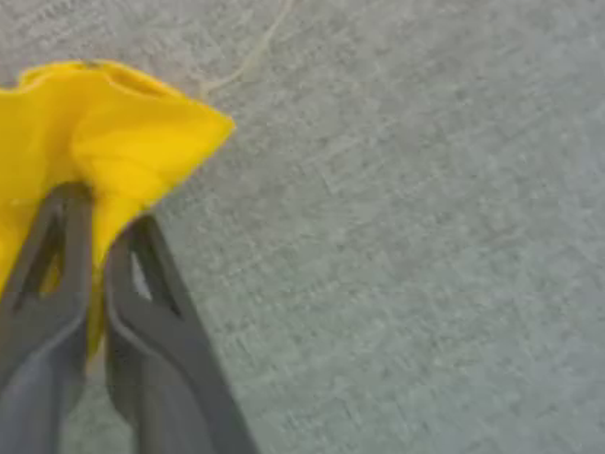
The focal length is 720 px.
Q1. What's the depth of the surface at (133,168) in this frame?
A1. Its depth is about 9.4cm.

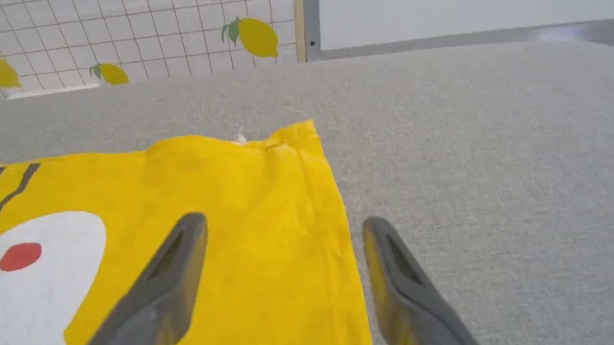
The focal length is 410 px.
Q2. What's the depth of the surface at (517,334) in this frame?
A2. Its depth is about 18.8cm.

